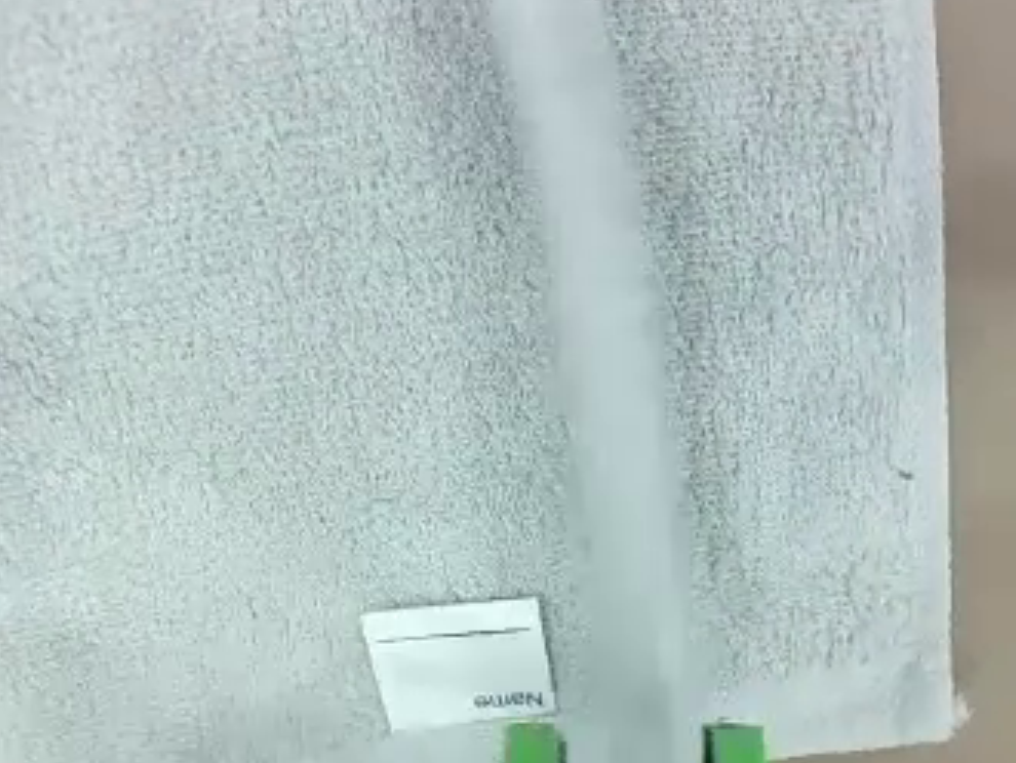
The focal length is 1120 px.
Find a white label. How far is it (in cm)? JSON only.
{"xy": [463, 663], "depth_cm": 20.1}
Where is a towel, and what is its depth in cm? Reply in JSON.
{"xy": [367, 186], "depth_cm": 17.0}
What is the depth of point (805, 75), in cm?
16.4
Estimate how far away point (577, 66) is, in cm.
16.3
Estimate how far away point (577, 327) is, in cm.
17.9
